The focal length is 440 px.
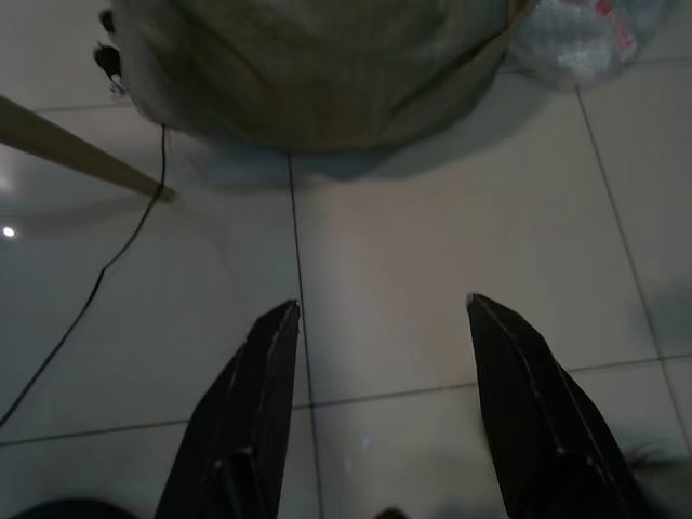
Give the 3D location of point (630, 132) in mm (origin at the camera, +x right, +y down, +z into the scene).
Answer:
(548, -247, 849)

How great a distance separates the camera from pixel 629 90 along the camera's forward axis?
0.873 m

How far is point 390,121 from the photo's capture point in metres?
0.665

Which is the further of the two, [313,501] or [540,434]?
[313,501]

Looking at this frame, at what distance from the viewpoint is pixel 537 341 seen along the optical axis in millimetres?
91

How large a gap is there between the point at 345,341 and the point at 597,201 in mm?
530

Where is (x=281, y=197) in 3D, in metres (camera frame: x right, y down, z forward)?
(-0.115, -0.110, 0.775)

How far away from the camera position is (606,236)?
78.8cm

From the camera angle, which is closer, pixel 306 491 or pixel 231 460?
pixel 231 460

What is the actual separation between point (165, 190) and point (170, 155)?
0.233 feet

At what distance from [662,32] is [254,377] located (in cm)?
116.9

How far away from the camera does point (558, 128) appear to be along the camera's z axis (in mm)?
845

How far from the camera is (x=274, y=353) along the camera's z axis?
0.285 feet

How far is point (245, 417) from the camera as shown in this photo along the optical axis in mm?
72

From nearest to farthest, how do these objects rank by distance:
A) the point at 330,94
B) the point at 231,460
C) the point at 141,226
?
the point at 231,460 → the point at 330,94 → the point at 141,226

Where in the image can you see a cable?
(95, 291)

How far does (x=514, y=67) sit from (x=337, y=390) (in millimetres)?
708

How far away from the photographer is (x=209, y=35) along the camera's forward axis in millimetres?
502
